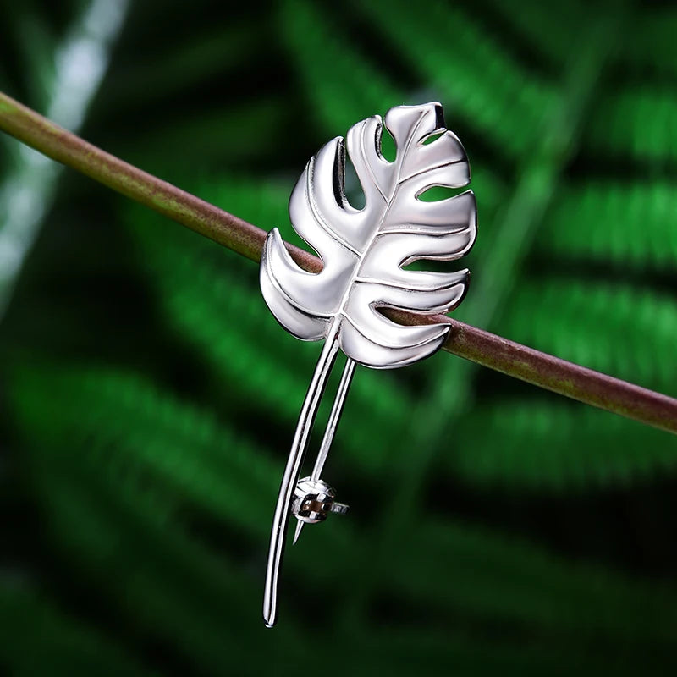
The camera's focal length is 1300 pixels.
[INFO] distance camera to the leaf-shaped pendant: 122 millimetres
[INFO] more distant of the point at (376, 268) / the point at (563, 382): The point at (376, 268)
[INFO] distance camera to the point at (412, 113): 118 millimetres
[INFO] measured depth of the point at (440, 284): 118 millimetres
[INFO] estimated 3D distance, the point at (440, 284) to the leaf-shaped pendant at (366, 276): 8 millimetres
